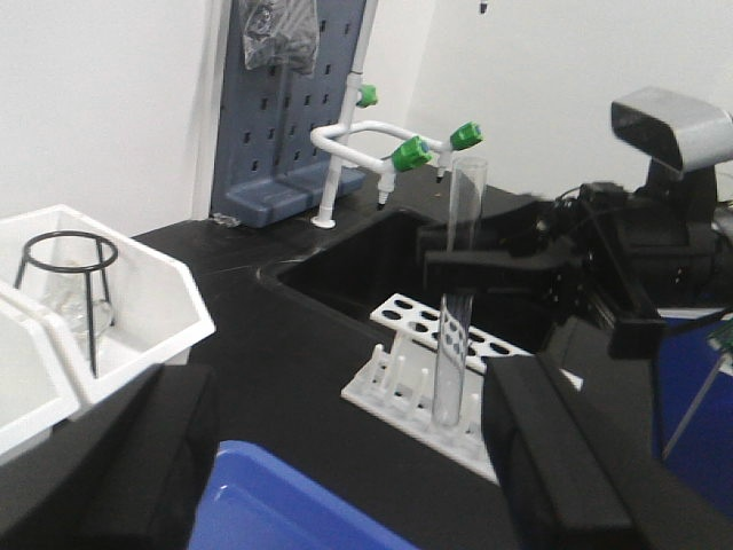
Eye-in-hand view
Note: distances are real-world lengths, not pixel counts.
distance from point (709, 125) to point (147, 209) is roughly 763 mm
Depth-wise, of point (550, 392) and point (399, 56), the nearer is point (550, 392).
From the lens, point (341, 150) is about 861 mm away.
Of point (486, 84) and point (147, 209), the camera is closer to point (147, 209).
The range from the camera to point (599, 110) is 1391 mm.
